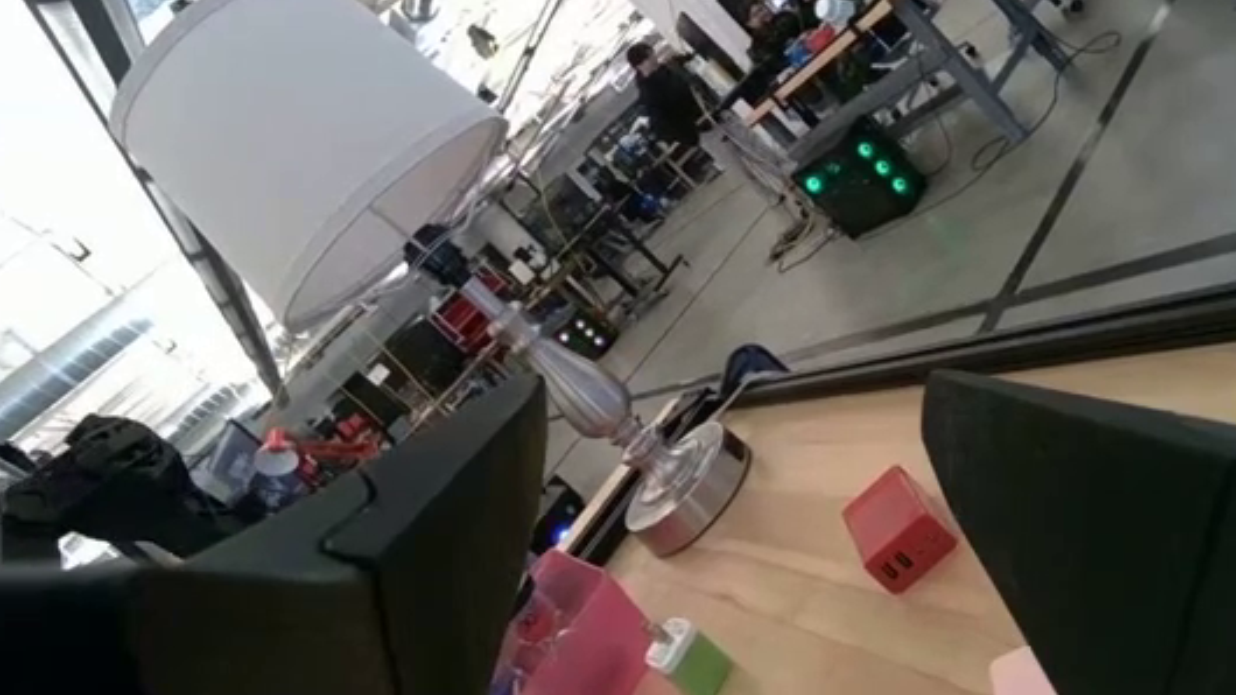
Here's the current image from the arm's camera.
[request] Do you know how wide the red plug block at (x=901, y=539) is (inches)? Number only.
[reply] 2.1
